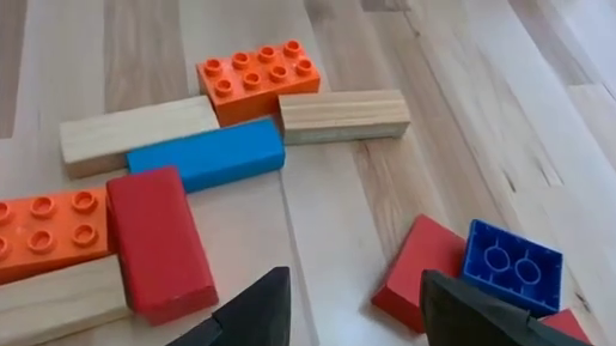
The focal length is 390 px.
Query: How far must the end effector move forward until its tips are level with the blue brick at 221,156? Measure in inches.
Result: 3.9 in
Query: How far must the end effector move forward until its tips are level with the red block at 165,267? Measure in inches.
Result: 1.6 in
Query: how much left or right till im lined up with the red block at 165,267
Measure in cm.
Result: left: 7.2 cm
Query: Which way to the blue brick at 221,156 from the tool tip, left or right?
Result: left
